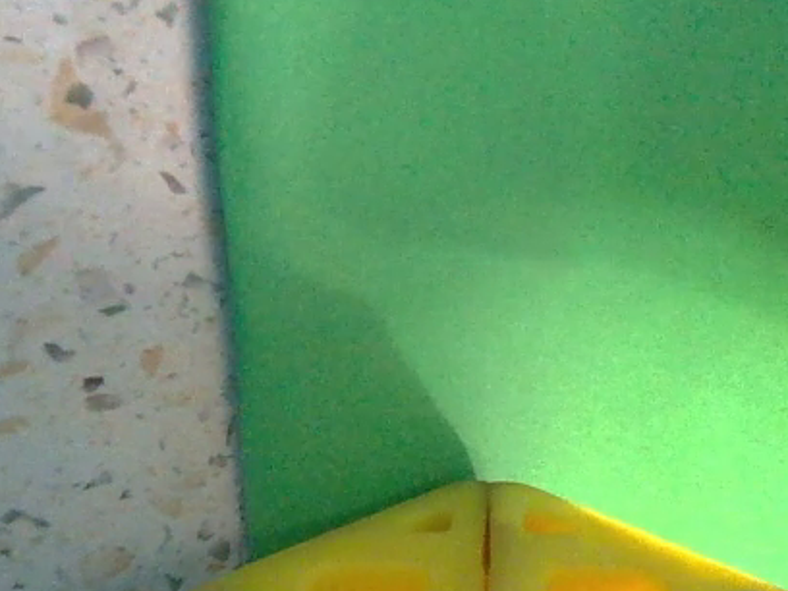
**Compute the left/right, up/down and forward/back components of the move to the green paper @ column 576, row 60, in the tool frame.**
Using the gripper's own axes, the move from the fingertips to the green paper @ column 576, row 60 is 1.0 centimetres right, 5.2 centimetres up and 2.1 centimetres forward.

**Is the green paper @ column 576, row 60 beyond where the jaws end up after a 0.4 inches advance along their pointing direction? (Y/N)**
Y.

